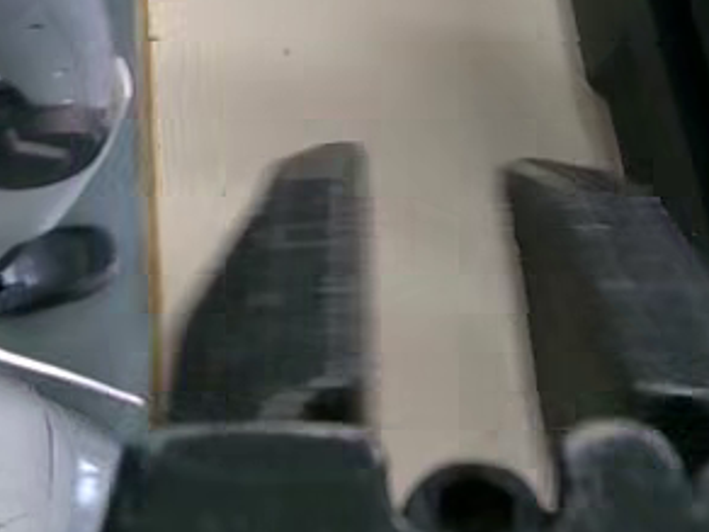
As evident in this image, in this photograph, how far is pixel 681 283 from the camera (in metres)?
0.09

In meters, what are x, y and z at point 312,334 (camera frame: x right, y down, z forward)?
(-0.003, 0.005, 0.078)

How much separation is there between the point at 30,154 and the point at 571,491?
57.3 cm

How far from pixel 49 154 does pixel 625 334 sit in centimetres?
56.8

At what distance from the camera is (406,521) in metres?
0.06

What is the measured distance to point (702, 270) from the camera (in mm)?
91

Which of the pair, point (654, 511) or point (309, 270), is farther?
point (309, 270)

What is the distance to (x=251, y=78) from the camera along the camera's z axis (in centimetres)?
16.8

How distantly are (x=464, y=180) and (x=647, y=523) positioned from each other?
0.12 m

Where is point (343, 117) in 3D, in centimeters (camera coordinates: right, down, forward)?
(-0.2, -2.7, 17.0)

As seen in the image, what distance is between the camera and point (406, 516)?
70 millimetres

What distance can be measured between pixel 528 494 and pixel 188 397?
2.7 centimetres

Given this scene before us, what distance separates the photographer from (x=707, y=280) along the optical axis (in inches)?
3.49

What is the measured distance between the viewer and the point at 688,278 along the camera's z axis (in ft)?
0.29

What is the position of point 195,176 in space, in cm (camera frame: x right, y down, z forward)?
(-2.6, -1.5, 16.0)

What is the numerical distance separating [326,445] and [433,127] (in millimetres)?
115

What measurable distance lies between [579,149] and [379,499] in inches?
5.04

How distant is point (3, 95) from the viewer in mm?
557

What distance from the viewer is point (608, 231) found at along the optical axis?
9.3 centimetres
